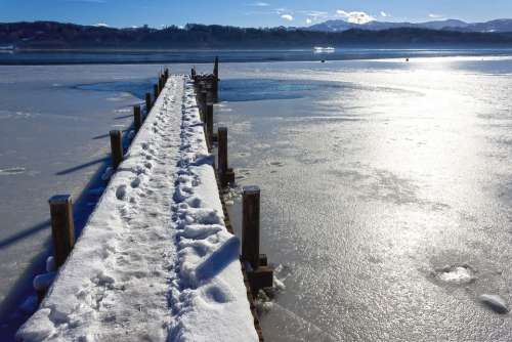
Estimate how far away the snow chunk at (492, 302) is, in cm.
447.3
